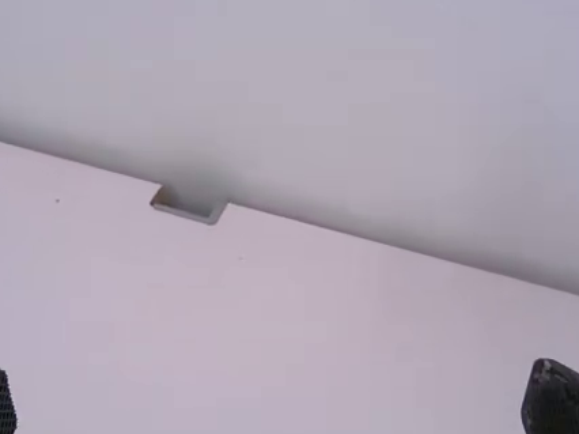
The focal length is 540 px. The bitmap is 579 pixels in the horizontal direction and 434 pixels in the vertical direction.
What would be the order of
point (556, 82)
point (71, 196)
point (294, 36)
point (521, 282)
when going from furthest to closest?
1. point (71, 196)
2. point (521, 282)
3. point (294, 36)
4. point (556, 82)

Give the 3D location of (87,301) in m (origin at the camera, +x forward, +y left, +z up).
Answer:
(0.397, 0.152, -0.063)

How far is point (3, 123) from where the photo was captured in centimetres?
53.8

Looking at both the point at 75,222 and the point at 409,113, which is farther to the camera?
the point at 75,222

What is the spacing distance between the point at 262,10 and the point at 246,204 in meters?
0.191

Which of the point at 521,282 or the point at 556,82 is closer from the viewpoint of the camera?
the point at 556,82

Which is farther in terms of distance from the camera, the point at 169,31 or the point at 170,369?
the point at 169,31

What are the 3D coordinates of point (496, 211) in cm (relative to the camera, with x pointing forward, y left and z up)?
(43.1, -16.4, 0.5)

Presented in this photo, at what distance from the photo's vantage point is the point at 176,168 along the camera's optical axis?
1.656ft

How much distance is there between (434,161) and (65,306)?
301 mm

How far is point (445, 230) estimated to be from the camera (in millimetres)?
459

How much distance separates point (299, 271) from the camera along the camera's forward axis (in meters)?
0.433

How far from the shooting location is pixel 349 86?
39.7cm

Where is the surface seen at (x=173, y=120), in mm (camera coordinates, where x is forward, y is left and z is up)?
(469, 104, 86)

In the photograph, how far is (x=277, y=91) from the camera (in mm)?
418

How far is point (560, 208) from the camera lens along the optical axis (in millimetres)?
412

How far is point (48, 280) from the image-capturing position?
0.407 m

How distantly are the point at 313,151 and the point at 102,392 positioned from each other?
0.795 ft

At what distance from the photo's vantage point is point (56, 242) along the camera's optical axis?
43.5 cm

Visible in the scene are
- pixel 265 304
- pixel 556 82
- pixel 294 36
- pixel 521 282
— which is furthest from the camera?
pixel 521 282

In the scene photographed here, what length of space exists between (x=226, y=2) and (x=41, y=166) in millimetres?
252

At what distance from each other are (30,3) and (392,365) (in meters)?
0.409

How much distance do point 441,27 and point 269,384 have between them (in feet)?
0.859
